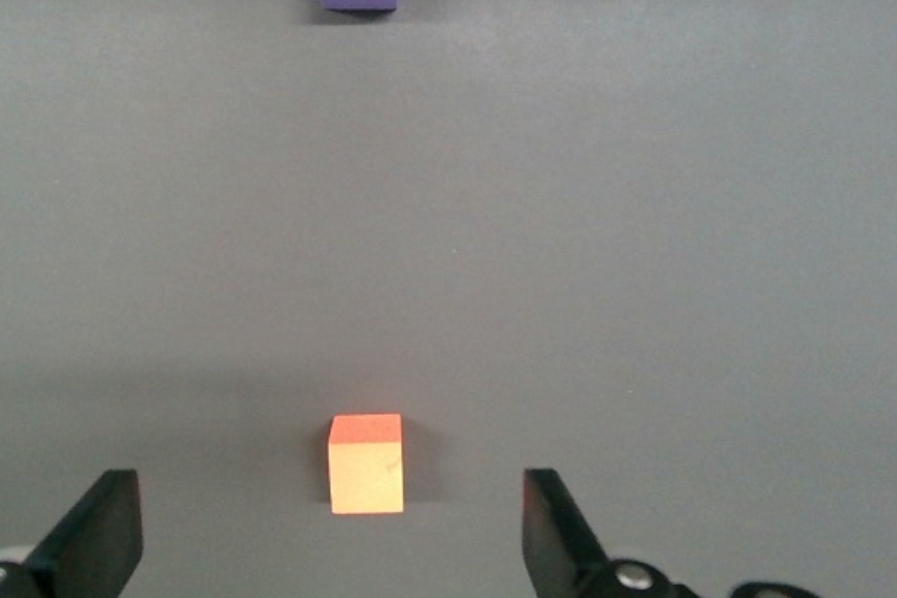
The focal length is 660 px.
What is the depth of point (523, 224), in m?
0.562
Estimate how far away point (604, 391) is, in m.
0.579
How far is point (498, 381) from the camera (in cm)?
58.2
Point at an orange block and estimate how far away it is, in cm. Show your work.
Position in the image: (366, 440)
Edge pixels: (365, 415), (365, 512)
Apparent size = 512 - 415 = 97 px
Real size ≈ 8.2 cm
Depth = focal length × real size / apparent size = 660 × 8.2 / 97 = 55.8 cm
